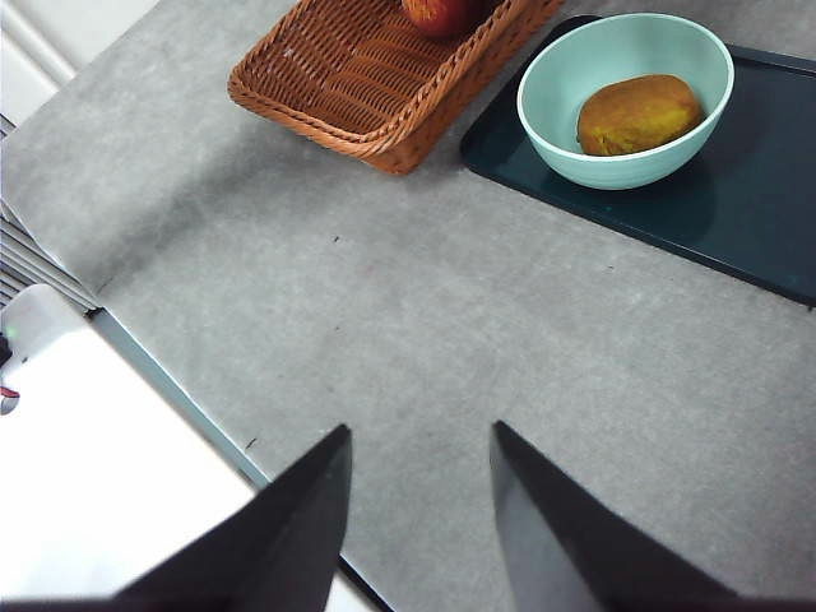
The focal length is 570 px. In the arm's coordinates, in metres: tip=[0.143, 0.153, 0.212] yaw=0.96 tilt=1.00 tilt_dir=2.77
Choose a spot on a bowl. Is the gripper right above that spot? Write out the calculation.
Bowl: at (613, 50)
Spot straight below the gripper: (559, 579)
Gap right in the picture: about 0.083 m
Gap up in the picture: about 0.305 m
Picture right, in the arm's axes = (cos(yaw), sin(yaw)) = (cos(0.96), sin(0.96)) = (0.574, 0.819)
Picture up, in the arm's axes = (-sin(yaw), cos(yaw)) = (-0.819, 0.574)
Move = gap right * picture right + gap up * picture up = 0.083 * (0.574, 0.819) + 0.305 * (-0.819, 0.574) = (-0.202, 0.243) m
New position = tip + move = (0.143, 0.153) + (-0.202, 0.243) = (-0.059, 0.396) m
Length of the move = sqrt((-0.202)^2 + 0.243^2) = 0.316 m
Lined up (within 0.02 m)? 0.316 >= 0.02, so no
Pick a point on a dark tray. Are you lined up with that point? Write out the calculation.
Dark tray: at (735, 211)
Spot straight below the gripper: (559, 579)
Gap right in the picture: about 0.127 m
Gap up in the picture: about 0.190 m
Picture right, in the arm's axes = (cos(yaw), sin(yaw)) = (cos(0.96), sin(0.96)) = (0.574, 0.819)
Picture up, in the arm's axes = (-sin(yaw), cos(yaw)) = (-0.819, 0.574)
Move = gap right * picture right + gap up * picture up = 0.127 * (0.574, 0.819) + 0.190 * (-0.819, 0.574) = (-0.083, 0.213) m
New position = tip + move = (0.143, 0.153) + (-0.083, 0.213) = (0.060, 0.366) m
Length of the move = sqrt((-0.083)^2 + 0.213^2) = 0.229 m
Lined up (within 0.02 m)? 0.229 >= 0.02, so no
